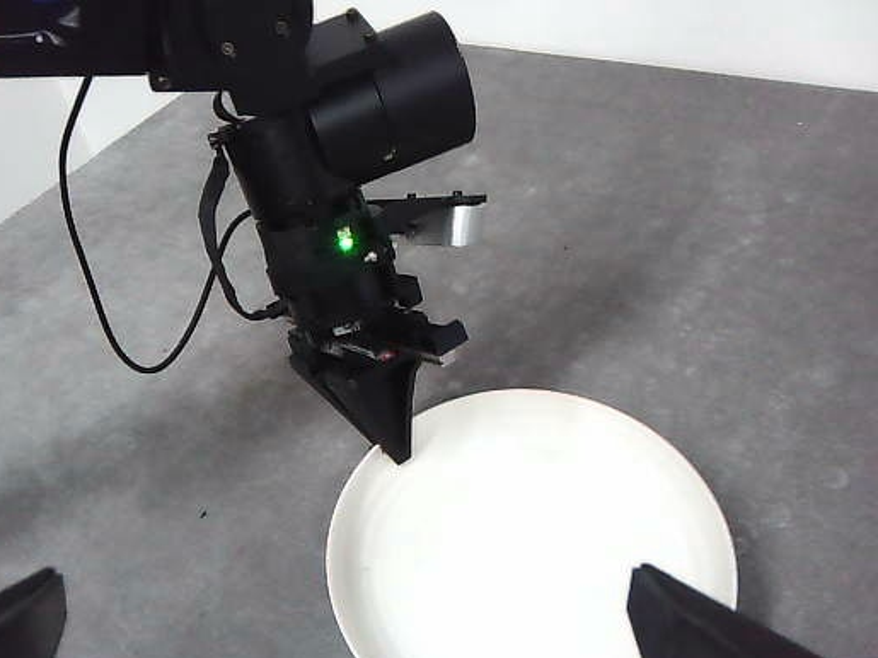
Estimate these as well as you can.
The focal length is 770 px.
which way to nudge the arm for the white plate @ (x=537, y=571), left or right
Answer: right
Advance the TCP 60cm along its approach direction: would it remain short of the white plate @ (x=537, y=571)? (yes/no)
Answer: no
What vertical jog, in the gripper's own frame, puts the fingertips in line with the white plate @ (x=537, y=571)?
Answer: down 17.0cm
